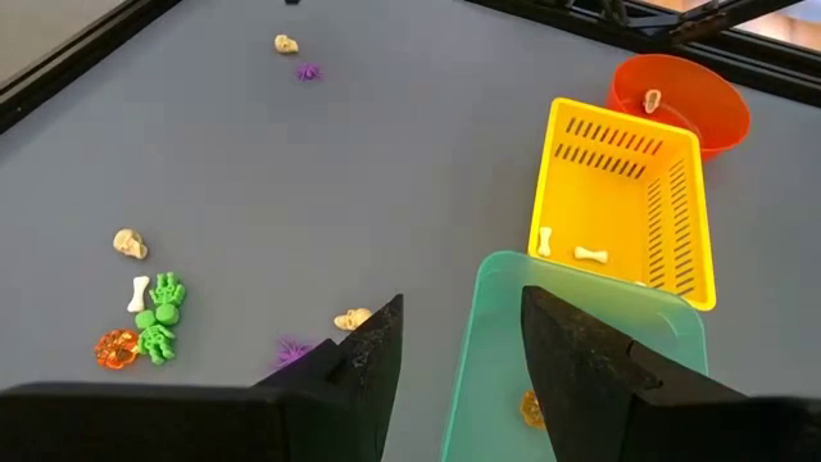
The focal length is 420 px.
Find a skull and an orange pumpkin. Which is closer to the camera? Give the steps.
Skull: at (130, 245), depth ~ 28.0 cm
Orange pumpkin: at (116, 350), depth ~ 24.7 cm
Depths: 24.7 < 28.0
Answer: orange pumpkin
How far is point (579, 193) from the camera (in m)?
0.345
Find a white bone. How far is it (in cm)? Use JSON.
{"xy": [141, 281], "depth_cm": 27.4}
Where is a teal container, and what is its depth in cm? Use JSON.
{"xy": [489, 436], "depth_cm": 24.7}
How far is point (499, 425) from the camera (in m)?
0.251
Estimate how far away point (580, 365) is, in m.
0.071
